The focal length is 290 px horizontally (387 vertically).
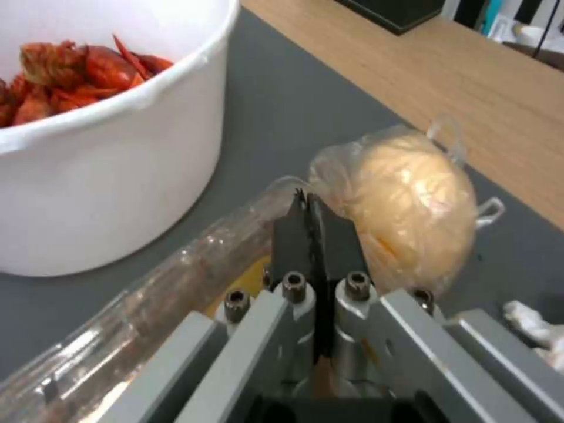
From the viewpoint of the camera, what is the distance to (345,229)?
0.384 feet

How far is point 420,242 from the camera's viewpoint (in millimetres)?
156

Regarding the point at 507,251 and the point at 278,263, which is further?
the point at 507,251

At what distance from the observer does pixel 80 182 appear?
0.129 meters

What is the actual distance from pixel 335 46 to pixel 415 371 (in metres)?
0.349

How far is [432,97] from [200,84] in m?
0.266

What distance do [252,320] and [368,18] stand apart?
428 millimetres

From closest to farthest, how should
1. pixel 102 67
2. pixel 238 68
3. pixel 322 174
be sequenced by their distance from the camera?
pixel 322 174 → pixel 102 67 → pixel 238 68

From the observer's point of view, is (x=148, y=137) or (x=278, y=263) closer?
(x=278, y=263)

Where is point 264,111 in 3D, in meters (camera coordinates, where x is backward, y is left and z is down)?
(-0.271, 0.018, -0.069)

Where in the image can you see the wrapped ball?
(412, 206)

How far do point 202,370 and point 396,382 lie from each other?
50mm

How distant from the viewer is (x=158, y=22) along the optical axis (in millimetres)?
262

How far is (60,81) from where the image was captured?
0.232 meters

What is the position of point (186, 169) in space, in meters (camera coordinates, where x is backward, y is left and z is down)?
(-0.181, 0.061, -0.019)

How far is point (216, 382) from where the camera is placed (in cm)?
6.0

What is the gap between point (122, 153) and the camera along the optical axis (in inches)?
5.28

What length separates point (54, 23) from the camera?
0.818 ft
